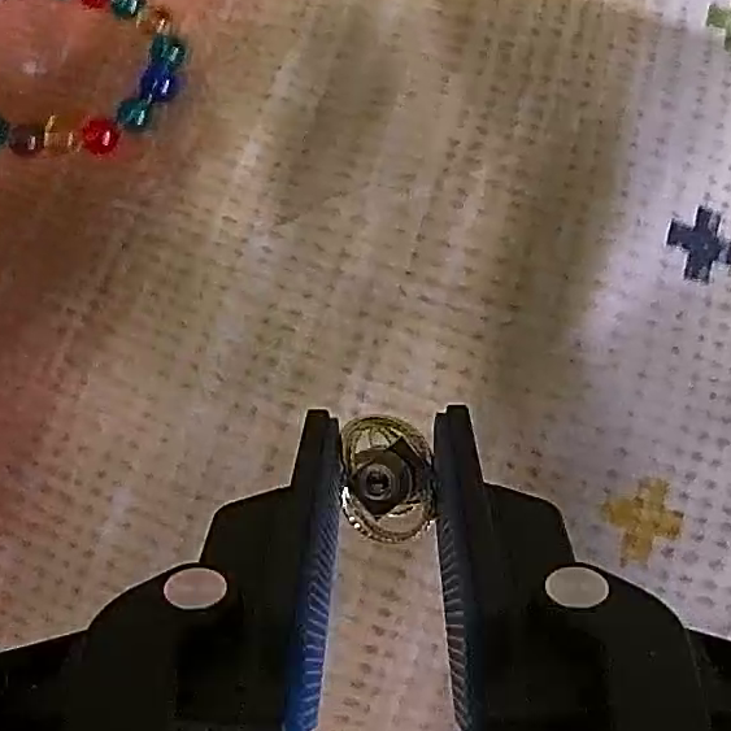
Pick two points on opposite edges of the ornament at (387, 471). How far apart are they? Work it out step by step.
Real span ~ 2.0 cm
Edge pixels: (386, 415), (390, 542)
Span in pixels = sqrt((390 - 386)**2 + (542 - 415)**2) = 127 px
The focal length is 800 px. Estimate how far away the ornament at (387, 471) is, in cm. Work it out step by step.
Distance from the camera = focal length * real span / span in pixels = 800 * 2.0 / 127 = 12.6 cm
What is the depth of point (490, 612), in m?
0.078
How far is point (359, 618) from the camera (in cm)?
13.7
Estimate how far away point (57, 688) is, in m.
0.067
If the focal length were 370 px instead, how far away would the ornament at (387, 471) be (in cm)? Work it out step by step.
Distance from the camera = focal length * real span / span in pixels = 370 * 2.0 / 127 = 5.8 cm
